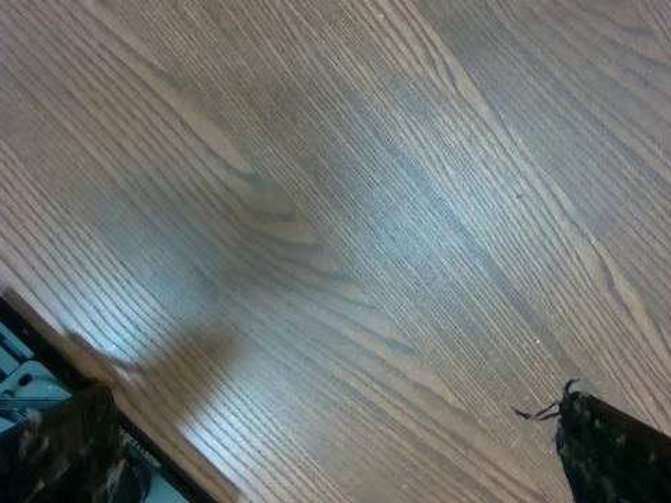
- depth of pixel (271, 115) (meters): 0.33
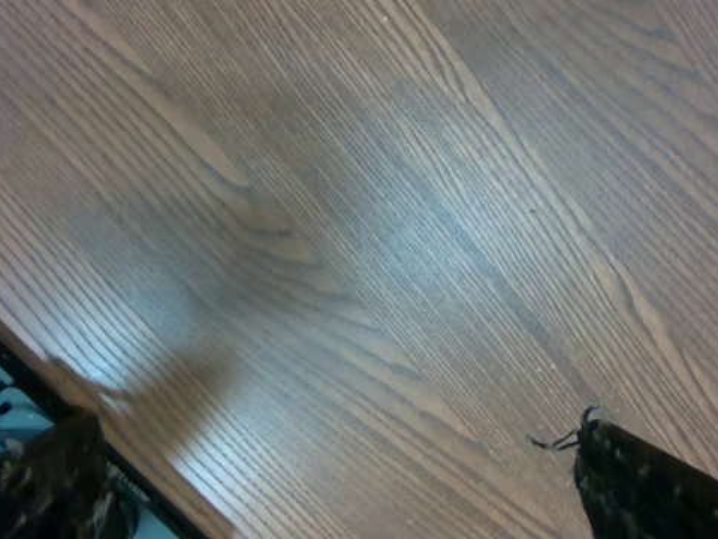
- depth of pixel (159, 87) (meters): 0.31
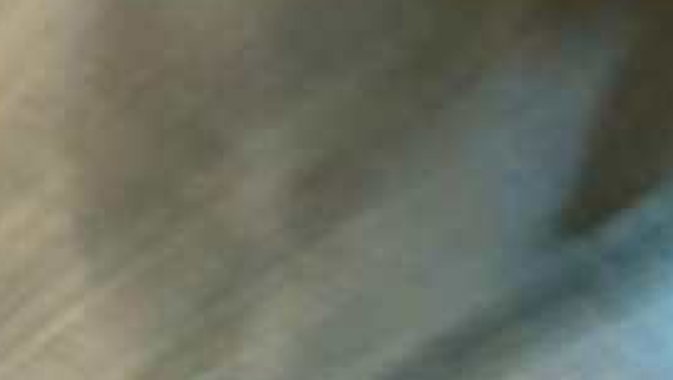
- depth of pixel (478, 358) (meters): 0.14
